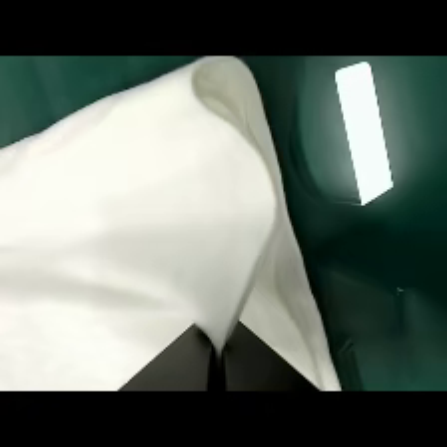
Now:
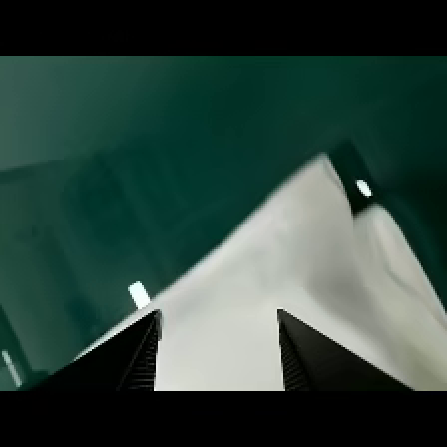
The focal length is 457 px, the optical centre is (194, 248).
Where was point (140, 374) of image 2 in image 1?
on the gripper
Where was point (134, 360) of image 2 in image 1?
on the gripper
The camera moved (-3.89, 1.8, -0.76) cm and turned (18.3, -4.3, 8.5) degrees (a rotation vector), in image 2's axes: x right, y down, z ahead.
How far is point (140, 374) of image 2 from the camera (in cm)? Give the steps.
Same point in image 1: it moves with the camera, so can't triangulate
Depth by eye ≈ 14.2 cm
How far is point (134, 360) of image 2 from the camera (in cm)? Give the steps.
Same point in image 1: it moves with the camera, so can't triangulate
Depth by eye ≈ 13.4 cm
